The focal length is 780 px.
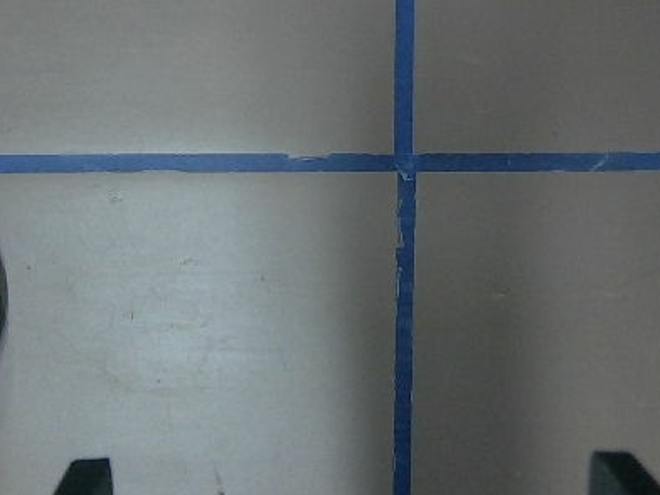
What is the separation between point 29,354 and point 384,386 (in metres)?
0.201

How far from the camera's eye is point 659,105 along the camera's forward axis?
418 millimetres

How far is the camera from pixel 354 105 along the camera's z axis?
1.359 feet

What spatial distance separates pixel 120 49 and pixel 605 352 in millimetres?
312

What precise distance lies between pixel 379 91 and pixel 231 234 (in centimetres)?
11.2

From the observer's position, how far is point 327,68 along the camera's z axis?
410mm

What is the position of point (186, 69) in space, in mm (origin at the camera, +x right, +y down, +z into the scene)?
(-77, -95, 408)

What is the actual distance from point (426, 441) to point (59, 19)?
0.308m

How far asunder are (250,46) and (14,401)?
241mm

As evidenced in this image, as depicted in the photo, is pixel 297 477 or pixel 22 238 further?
pixel 297 477

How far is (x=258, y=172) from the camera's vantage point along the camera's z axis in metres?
0.420

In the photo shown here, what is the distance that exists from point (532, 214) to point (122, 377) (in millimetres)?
245

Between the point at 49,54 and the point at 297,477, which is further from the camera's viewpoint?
the point at 297,477

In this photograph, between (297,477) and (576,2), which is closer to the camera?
(576,2)

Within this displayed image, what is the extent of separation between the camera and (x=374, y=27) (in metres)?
0.406

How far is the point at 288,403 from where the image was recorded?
17.60 inches

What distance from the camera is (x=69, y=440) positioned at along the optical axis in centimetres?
44.9

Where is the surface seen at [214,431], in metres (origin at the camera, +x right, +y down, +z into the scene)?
(-0.066, 0.105, 0.450)

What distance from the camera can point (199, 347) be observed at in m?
0.439

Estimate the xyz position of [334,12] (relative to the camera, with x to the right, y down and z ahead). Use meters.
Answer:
(0.002, -0.124, 0.404)

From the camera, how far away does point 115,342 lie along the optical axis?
438 millimetres
